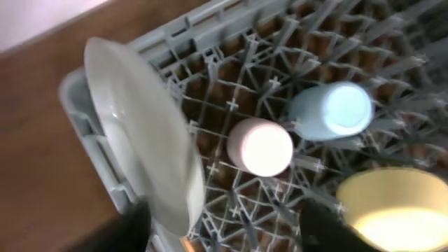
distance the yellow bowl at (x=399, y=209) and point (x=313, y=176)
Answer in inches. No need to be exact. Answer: about 4 in
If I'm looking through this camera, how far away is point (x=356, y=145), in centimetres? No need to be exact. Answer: about 26 cm
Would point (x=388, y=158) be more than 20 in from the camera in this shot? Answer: no
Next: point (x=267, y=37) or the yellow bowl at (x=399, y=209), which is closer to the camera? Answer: the yellow bowl at (x=399, y=209)
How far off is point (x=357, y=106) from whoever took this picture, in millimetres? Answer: about 237 mm
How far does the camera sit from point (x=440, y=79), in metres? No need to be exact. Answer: about 0.33 m
